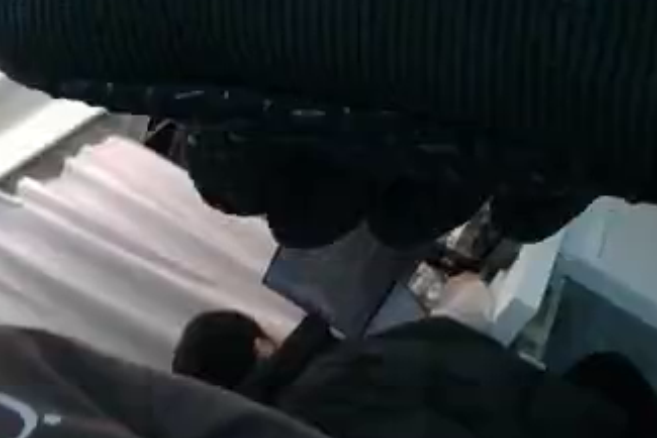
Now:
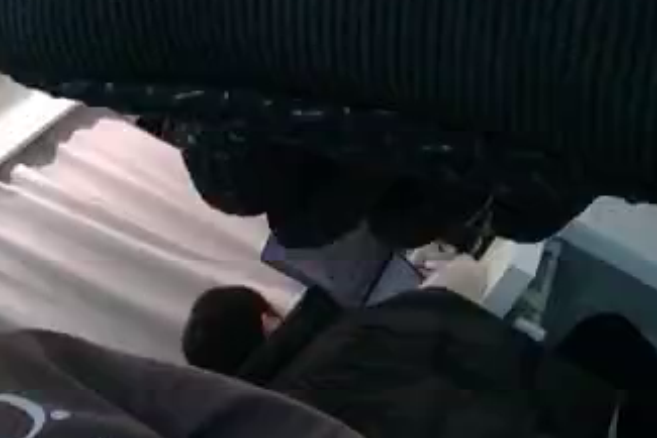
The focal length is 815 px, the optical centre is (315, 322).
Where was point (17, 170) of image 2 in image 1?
[23, 183]
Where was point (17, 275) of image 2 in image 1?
[16, 286]
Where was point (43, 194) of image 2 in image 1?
[47, 208]
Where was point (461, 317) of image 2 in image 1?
[462, 349]
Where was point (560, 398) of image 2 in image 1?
[557, 435]
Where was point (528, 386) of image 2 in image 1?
[525, 421]
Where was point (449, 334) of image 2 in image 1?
[448, 364]
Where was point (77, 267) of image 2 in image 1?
[78, 281]
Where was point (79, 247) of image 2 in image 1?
[81, 261]
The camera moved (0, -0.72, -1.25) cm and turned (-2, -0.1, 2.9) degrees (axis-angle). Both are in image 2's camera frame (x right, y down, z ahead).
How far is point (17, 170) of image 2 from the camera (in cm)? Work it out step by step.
In image 1: (23, 183)
Lens distortion: small
With the camera's turn undone = (23, 183) rotated by (2, 0.1, -2.9) degrees = (15, 169)
Parallax in x = 15 - 17 = -2 px, too small to triangulate
Estimated depth ≈ 387.9 cm
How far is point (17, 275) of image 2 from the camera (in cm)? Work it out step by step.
In image 1: (16, 286)
Lens distortion: small
With the camera's turn undone = (16, 286) rotated by (2, 0.1, -2.9) degrees = (15, 273)
Parallax in x = 15 - 17 = -2 px, too small to triangulate
Estimated depth ≈ 350.1 cm
